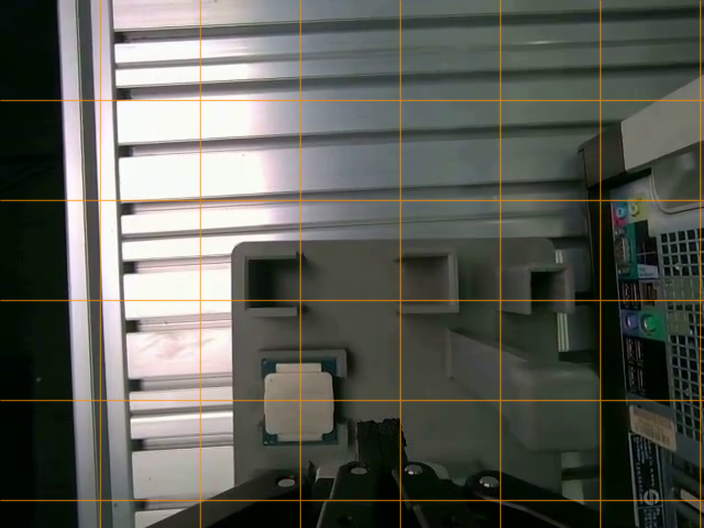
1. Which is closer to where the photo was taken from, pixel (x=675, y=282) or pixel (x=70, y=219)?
The nearer one is pixel (x=675, y=282).
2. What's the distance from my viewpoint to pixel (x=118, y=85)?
0.297 m or so.
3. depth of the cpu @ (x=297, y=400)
Estimated at 0.271 m.
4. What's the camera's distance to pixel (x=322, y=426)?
I'd say 0.272 m.
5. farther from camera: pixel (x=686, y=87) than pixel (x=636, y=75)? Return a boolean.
false
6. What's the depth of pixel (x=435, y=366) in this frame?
Somewhere near 0.289 m.
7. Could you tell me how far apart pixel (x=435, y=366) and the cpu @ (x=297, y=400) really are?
Straight line: 0.092 m.
